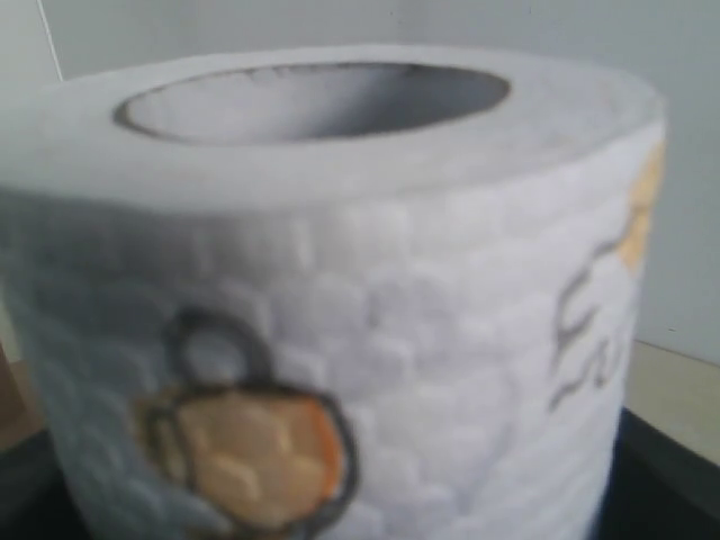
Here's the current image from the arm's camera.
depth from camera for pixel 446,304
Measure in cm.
About 5.2 centimetres from the camera.
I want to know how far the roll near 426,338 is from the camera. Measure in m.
It's roughly 0.052 metres from the lens.
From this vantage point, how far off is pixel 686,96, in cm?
Close to 33.9 centimetres.
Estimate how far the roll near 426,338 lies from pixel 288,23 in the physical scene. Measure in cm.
I get 52.6 centimetres.
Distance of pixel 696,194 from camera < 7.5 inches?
no
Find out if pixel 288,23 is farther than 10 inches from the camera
yes
